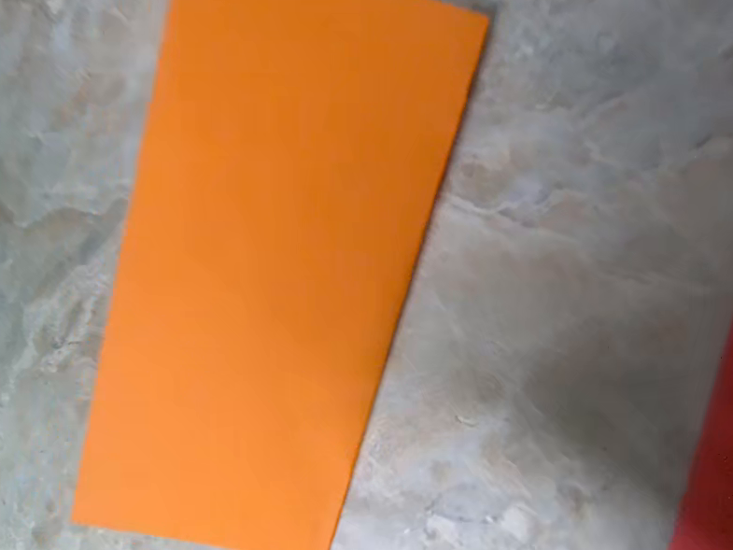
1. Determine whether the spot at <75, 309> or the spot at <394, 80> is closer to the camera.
Should be the spot at <394, 80>.
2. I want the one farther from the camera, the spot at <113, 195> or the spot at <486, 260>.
The farther one is the spot at <113, 195>.
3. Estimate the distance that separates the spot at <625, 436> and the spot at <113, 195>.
Approximately 5.5 inches.
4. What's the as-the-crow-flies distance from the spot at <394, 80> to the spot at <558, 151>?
About 1.3 inches apart.
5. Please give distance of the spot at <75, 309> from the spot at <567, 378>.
About 5.4 inches apart.
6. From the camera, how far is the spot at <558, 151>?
It's roughly 4.8 inches from the lens.
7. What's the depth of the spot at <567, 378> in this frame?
Roughly 4.8 inches.
